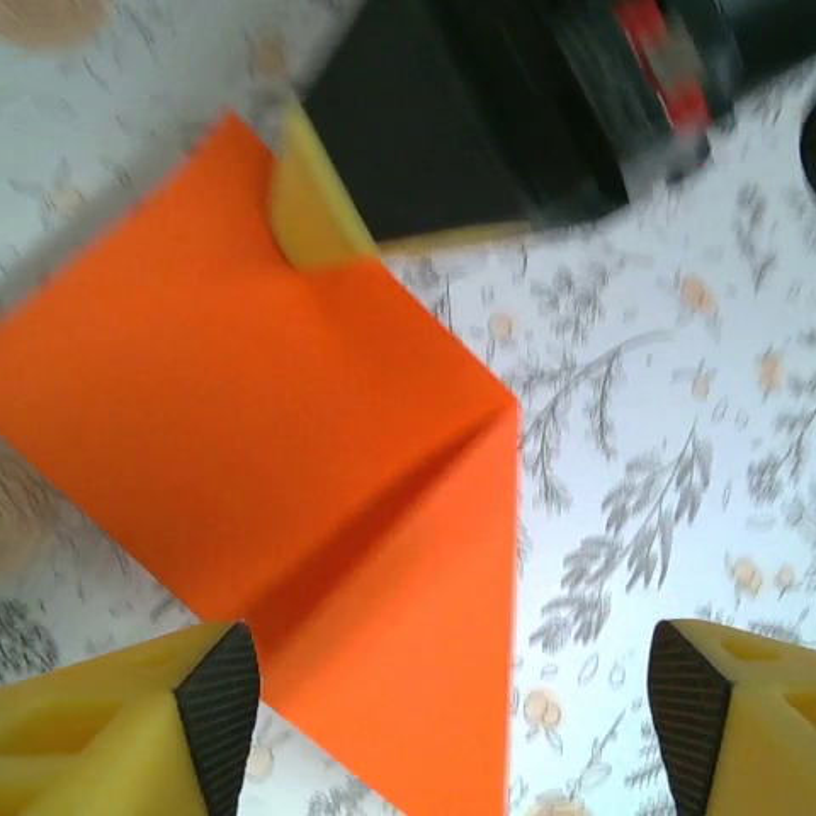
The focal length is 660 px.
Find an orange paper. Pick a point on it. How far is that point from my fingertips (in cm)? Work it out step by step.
Where the fingertips would meet: at (453, 651), depth ≈ 9.4 cm
Orange paper: at (283, 434), depth ≈ 17.4 cm
Ahead = object depth − fingertip depth = 17.4 − 9.4 = 8.0 cm
Right of the fingertips ≈ -4.3 cm
Down from the fingertips ≈ -2.8 cm
Straight-line distance = √(ahead² + right² + down²) = √(8.0² + (-4.3)² + (-2.8)²) = 9.5 cm
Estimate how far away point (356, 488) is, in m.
0.176
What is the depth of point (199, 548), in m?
0.171
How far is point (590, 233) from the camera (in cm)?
27.0
